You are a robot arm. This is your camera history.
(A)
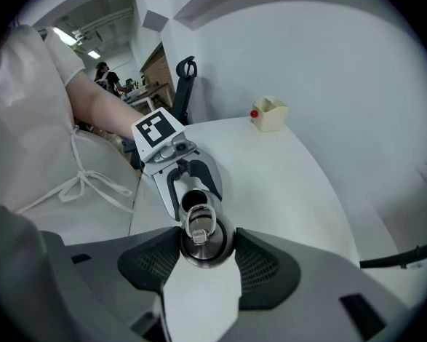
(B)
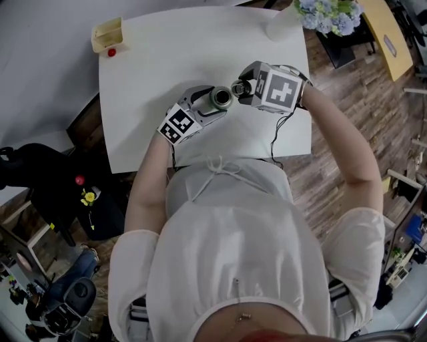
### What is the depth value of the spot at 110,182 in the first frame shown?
It's 20.2 centimetres away.

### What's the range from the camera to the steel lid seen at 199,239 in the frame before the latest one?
6.2 centimetres, roughly.

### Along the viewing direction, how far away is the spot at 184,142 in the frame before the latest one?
18.2 centimetres from the camera.

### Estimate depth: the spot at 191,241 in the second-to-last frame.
6.6 centimetres or so.

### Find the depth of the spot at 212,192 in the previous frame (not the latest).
About 19.9 centimetres.

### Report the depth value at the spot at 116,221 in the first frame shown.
About 19.3 centimetres.

